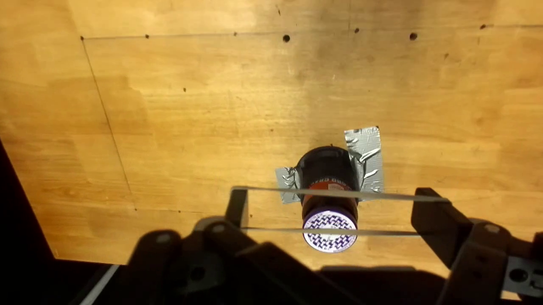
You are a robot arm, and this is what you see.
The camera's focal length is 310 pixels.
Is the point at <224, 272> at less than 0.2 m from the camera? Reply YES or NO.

YES

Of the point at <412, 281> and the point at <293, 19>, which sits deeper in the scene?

the point at <293, 19>

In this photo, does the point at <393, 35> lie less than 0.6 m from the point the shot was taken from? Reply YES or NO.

YES

